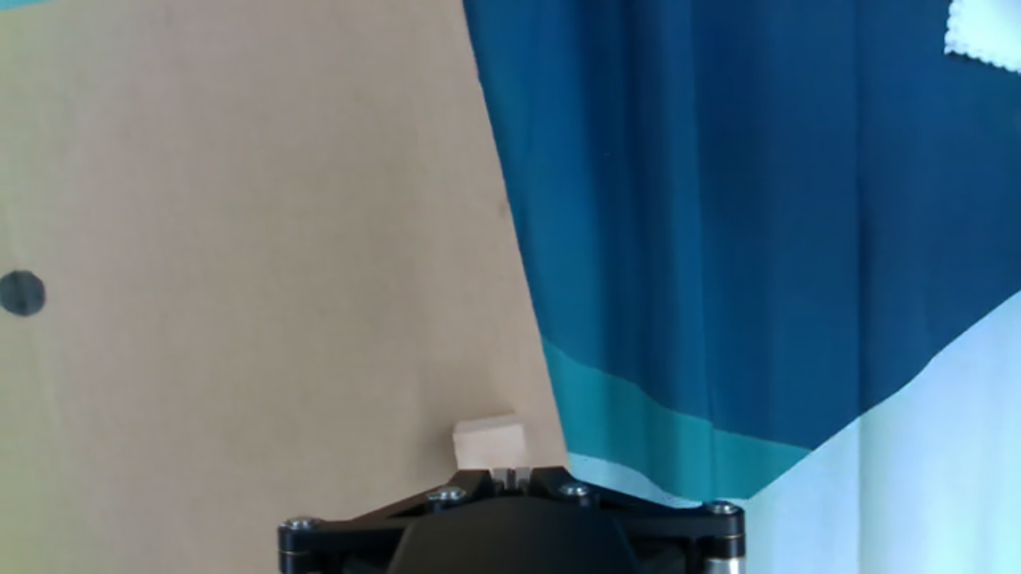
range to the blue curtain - 36.3 cm
